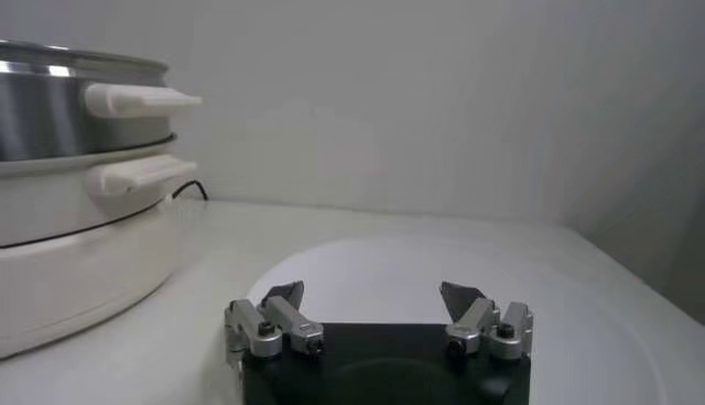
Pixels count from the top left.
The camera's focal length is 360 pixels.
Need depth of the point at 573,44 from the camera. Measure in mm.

About 528 mm

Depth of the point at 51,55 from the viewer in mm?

About 241 mm

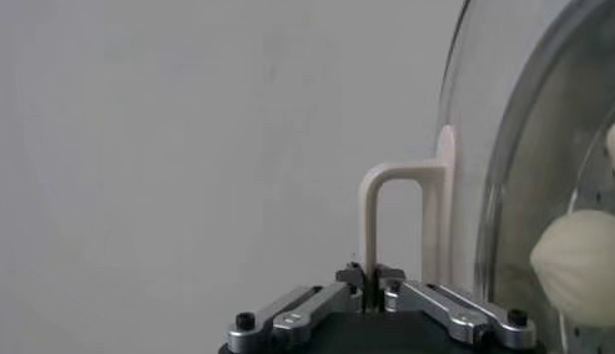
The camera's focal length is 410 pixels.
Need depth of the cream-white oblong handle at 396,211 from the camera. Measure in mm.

About 529 mm

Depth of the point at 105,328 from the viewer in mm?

About 592 mm

